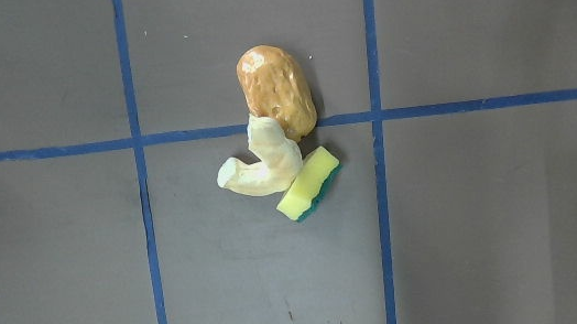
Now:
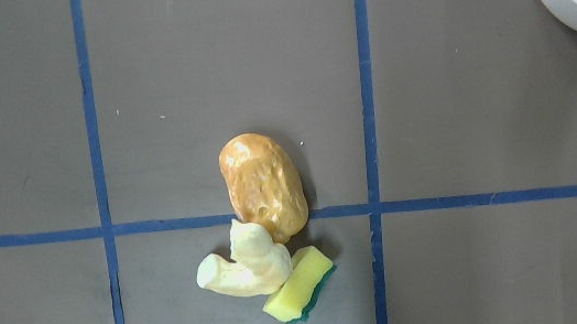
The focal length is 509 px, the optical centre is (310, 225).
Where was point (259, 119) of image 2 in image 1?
[272, 36]
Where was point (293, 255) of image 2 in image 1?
[303, 159]
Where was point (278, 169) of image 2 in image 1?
[289, 72]
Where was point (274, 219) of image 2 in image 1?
[286, 118]
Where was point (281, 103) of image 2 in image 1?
[292, 20]
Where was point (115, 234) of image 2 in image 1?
[143, 144]
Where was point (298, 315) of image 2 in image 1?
[308, 206]
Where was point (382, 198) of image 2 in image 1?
[383, 106]
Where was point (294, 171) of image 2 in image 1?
[303, 78]
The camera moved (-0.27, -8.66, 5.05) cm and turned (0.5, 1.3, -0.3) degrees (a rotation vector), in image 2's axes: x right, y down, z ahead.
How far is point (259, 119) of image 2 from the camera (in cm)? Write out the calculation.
In image 1: (272, 36)
Lens distortion: small
Corrected for the turn = (272, 36) rotated by (-0.5, -1.3, 0.3) degrees = (261, 40)
Shift in y = 40 - 119 = -79 px
Pixels from centre = 40 - 225 = -185 px
Depth = (focal length * move down - pixels from centre * move ahead) / shift = (509 * (-8.66) - (-185) * 5.05) / (-79) = (-4407.94 - (-934.25)) / (-79) = -3473.69 / (-79) = 44.0 cm
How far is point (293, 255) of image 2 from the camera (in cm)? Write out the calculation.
In image 1: (303, 159)
Lens distortion: small
Corrected for the turn = (303, 159) rotated by (-0.5, -1.3, 0.3) degrees = (292, 163)
Shift in y = 163 - 255 = -92 px
Pixels from centre = 163 - 225 = -62 px
Depth = (focal length * move down - pixels from centre * move ahead) / shift = (509 * (-8.66) - (-62) * 5.05) / (-92) = (-4407.94 - (-313.1)) / (-92) = -4094.84 / (-92) = 44.5 cm
